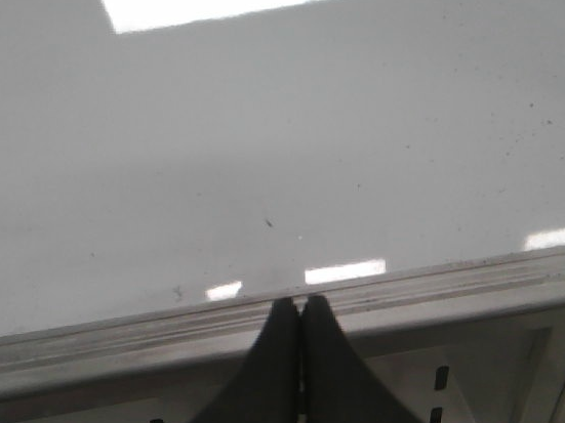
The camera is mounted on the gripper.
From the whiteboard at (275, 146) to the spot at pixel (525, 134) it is 9.8 centimetres.
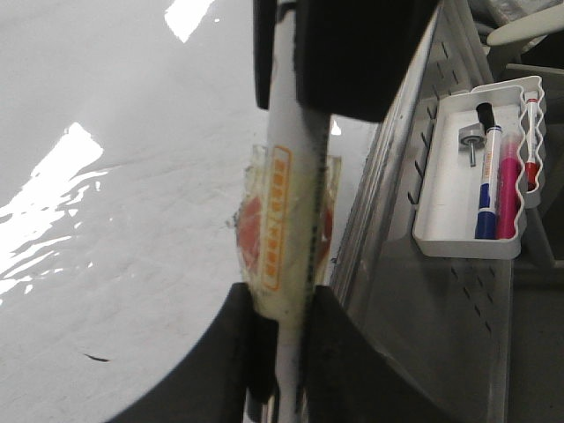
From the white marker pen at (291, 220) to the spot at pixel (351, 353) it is 2.8 centimetres.
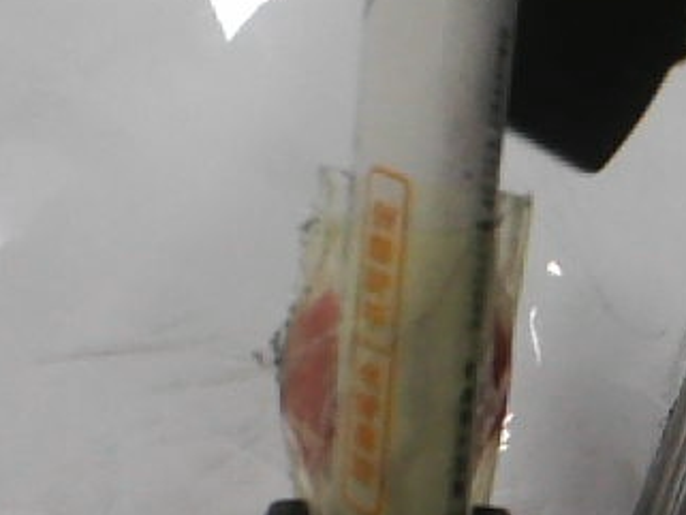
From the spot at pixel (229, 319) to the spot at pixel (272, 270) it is 2.0 centimetres.
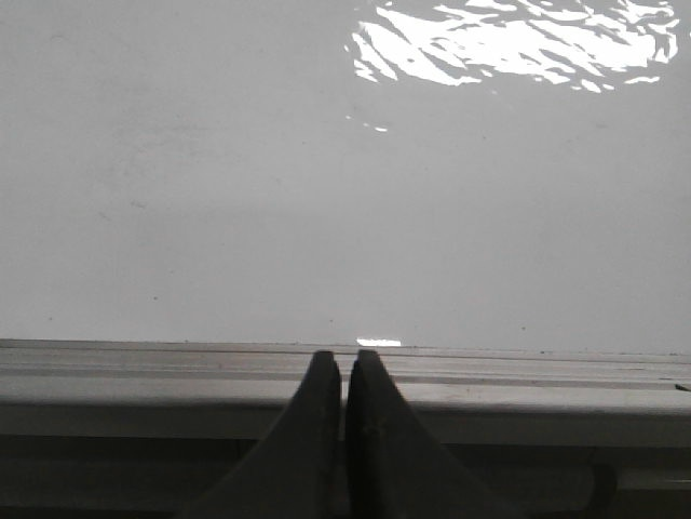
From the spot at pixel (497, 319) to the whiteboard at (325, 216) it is 6.6 centimetres.
